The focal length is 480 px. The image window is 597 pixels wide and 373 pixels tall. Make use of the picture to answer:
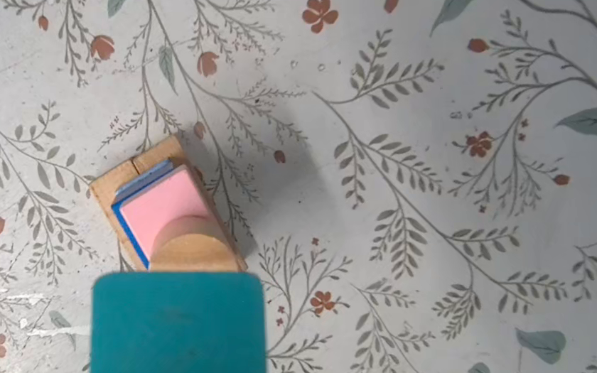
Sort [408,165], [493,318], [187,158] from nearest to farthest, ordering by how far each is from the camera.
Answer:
[187,158] < [408,165] < [493,318]

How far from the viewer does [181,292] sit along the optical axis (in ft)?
0.257

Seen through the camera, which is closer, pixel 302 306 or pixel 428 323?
pixel 302 306

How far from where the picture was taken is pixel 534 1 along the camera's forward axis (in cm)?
28.3

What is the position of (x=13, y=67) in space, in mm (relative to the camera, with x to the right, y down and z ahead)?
(-141, -56, 213)

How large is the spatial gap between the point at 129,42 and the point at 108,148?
51 millimetres

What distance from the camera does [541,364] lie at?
316mm

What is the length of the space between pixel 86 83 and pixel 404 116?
0.166 meters

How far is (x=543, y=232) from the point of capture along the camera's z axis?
0.997 feet

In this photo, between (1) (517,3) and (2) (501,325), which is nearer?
(1) (517,3)

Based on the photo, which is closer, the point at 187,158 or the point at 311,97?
the point at 187,158

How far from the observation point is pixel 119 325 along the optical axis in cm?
7.5

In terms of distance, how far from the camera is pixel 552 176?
30.0 cm

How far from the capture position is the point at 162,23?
0.760ft

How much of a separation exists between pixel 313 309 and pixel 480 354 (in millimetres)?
102

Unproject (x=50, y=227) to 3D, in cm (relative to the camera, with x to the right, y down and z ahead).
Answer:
(-13.0, 2.0, 22.7)

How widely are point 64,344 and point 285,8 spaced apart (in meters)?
0.203

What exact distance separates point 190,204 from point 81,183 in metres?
0.091

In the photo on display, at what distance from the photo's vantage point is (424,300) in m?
0.291

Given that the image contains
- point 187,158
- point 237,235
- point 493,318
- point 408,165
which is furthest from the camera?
point 493,318

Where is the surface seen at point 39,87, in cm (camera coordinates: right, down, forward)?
(-12.9, -4.7, 21.8)

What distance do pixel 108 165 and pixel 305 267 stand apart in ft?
0.389

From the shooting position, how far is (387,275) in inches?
11.13
